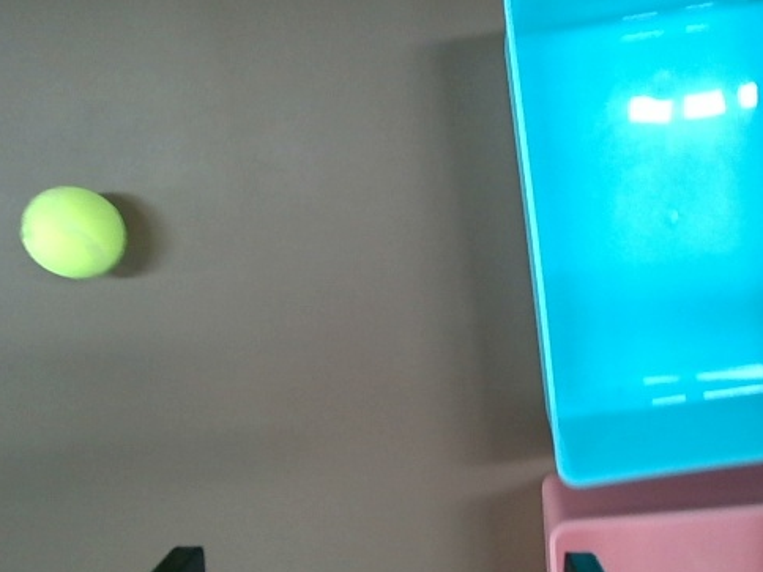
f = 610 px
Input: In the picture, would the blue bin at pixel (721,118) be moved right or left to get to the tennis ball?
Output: left
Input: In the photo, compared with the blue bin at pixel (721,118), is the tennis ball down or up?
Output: down
